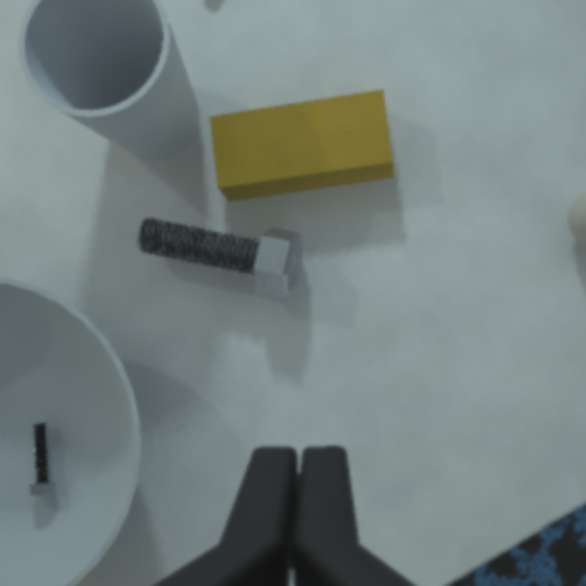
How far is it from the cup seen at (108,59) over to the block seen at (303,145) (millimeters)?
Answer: 116
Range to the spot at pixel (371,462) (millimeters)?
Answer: 377
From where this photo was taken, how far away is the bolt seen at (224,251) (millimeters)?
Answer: 386
